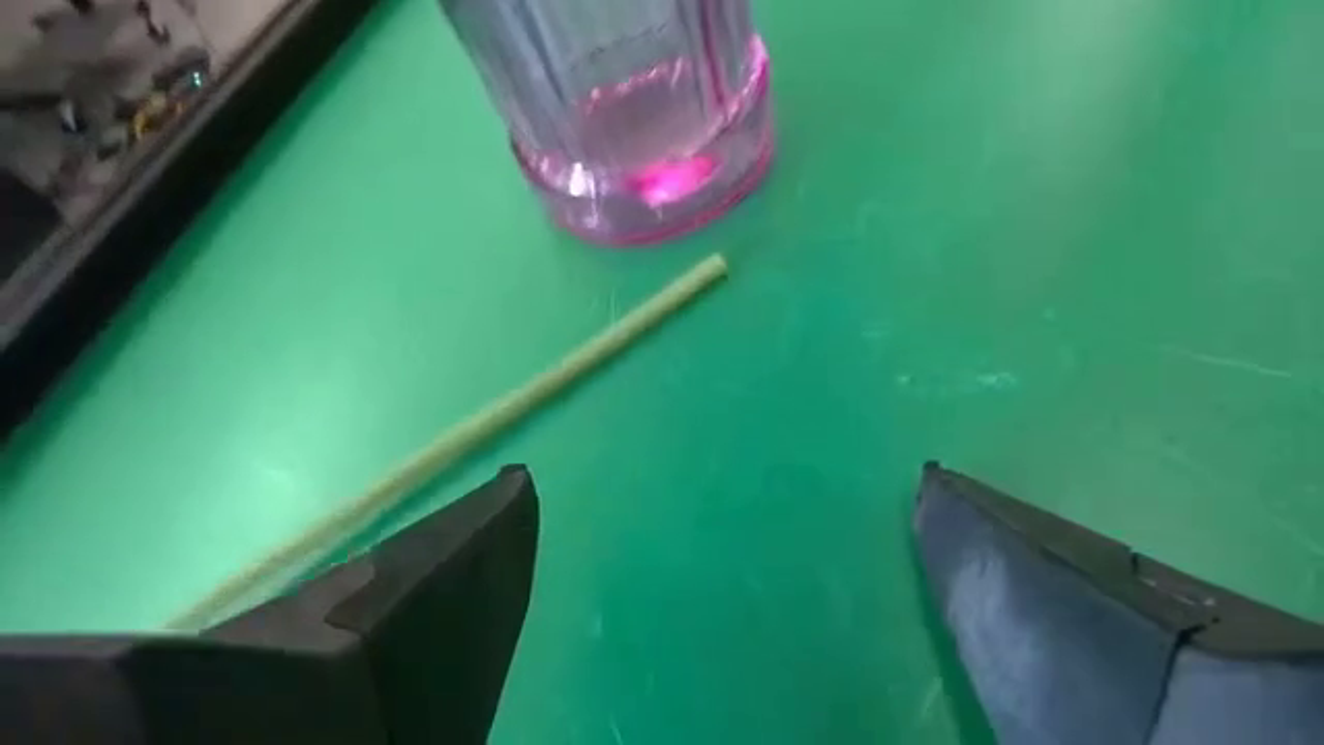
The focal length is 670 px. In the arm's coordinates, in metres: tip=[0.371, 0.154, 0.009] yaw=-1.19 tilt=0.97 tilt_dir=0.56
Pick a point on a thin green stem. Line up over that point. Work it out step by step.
Thin green stem: at (466, 433)
Going straight down, the gripper lands at: (742, 523)
Offset right in the image ≈ -0.058 m
Offset up in the image ≈ 0.025 m
Image right, in the arm's axes = (cos(yaw), sin(yaw)) = (cos(-1.19), sin(-1.19)) = (0.372, -0.928)
Image up, in the arm's axes = (-sin(yaw), cos(yaw)) = (0.928, 0.372)
Move = offset right · image right + offset up · image up = -0.058 · (0.372, -0.928) + 0.025 · (0.928, 0.372) = (0.002, 0.063) m
Target = tip + move = (0.371, 0.154) + (0.002, 0.063) = (0.373, 0.217) m
Distance to move = √(0.002² + 0.063²) = 0.063 m
Lined up to begin with (within 0.02 m)? 0.063 ≥ 0.02, so no
